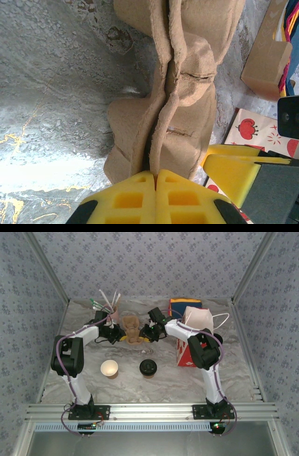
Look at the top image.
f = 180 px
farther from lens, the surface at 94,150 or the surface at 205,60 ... The surface at 94,150.
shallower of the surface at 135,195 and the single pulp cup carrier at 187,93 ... The surface at 135,195.
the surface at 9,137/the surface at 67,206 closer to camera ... The surface at 9,137.
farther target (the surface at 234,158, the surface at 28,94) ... The surface at 234,158.
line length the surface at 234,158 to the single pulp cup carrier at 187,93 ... 8.4 centimeters.
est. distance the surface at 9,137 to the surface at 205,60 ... 10.7 centimeters.
